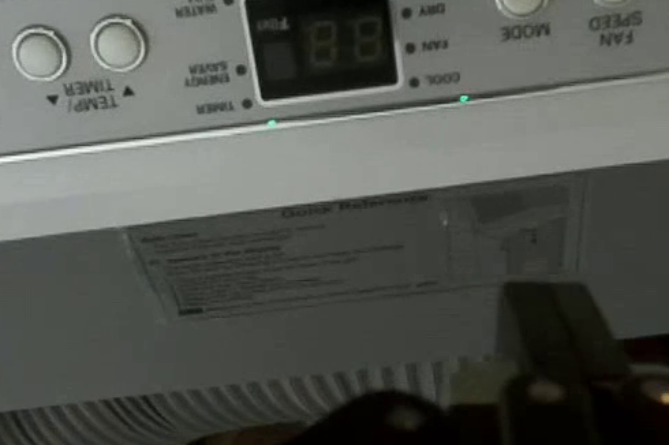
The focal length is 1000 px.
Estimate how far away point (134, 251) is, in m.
0.342
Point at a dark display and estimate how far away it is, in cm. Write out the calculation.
Position in the image: (317, 27)
Edge pixels: (253, 50), (391, 31)
Span in the image = √((391 − 253)² + (50 − 31)²) = 139 px
True span ≈ 3.9 cm
Depth = focal length × true span ÷ span in the image = 1000 × 3.9 ÷ 139 = 28.1 cm
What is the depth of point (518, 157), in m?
0.298
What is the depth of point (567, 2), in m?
0.280
